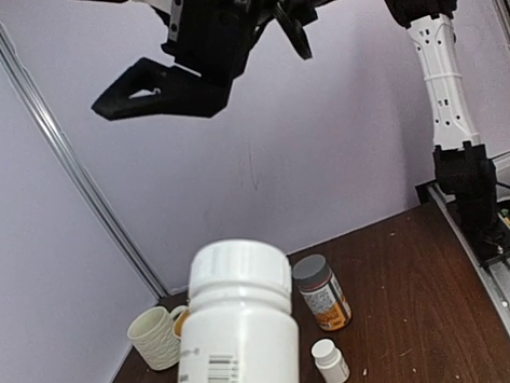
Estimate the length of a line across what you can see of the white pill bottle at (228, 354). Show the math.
Actual size ~ 2.9 cm
Edge pixels: (181, 353), (297, 357)
Apparent size = sqrt((297 - 181)**2 + (357 - 353)**2) = 116 px
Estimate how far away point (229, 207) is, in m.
0.833
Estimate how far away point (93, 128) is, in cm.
81.3
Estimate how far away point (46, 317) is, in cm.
66.0
